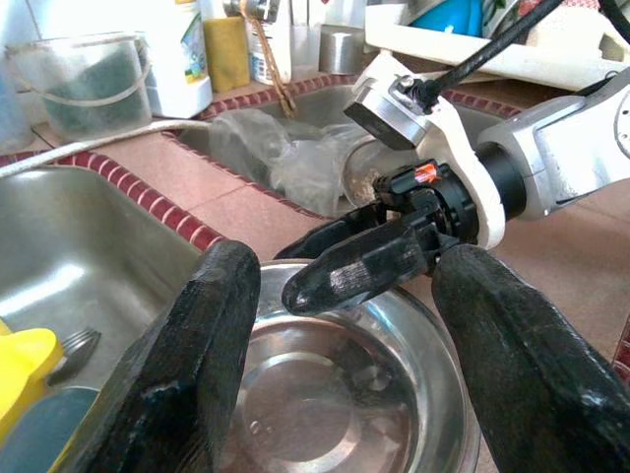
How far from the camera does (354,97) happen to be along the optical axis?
20.0cm

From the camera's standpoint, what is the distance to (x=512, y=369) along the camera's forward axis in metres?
0.066

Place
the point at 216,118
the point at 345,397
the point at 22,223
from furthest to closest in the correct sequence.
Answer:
the point at 216,118
the point at 22,223
the point at 345,397

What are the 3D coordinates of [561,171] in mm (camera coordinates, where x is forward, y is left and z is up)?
(210, -128, 33)

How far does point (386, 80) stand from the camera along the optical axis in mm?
193

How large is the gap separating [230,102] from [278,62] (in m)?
0.110

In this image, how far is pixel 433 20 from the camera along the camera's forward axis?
2.103 feet

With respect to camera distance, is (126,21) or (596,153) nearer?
(596,153)

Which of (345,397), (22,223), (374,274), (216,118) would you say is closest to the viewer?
(374,274)

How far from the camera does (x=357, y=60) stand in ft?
2.241

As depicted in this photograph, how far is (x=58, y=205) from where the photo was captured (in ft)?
1.293

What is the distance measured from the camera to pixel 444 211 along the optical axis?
0.201 metres

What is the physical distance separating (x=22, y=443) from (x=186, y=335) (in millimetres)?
273

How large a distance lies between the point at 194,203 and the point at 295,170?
0.882 feet

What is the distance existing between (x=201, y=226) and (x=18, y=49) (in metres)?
0.243

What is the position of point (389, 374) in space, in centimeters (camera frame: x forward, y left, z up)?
(19.6, -3.4, -6.9)

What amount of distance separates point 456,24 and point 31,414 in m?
0.723

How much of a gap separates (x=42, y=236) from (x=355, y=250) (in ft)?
1.250

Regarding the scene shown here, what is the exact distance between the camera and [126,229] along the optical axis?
371mm

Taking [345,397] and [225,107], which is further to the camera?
[225,107]

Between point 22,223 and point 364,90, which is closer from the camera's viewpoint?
point 364,90

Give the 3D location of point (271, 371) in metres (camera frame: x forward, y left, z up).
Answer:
(0.200, 0.025, -0.069)

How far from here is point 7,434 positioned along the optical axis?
0.273m
